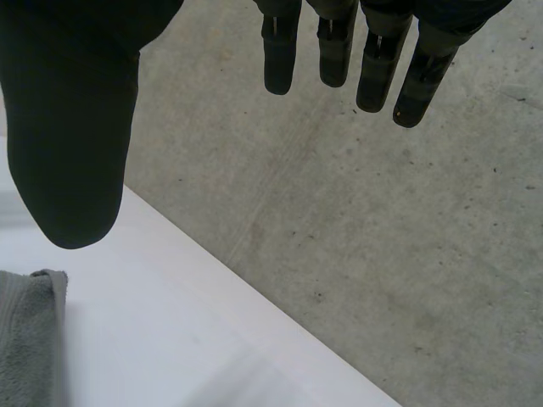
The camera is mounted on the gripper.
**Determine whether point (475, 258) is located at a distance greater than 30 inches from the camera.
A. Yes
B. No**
B

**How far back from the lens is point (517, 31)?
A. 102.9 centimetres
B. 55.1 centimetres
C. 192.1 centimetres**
B

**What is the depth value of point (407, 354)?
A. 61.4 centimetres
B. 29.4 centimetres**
A

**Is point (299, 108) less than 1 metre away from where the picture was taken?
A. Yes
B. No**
A

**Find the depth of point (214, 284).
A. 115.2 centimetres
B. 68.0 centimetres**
B

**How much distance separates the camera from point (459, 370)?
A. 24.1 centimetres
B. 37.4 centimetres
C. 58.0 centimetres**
C

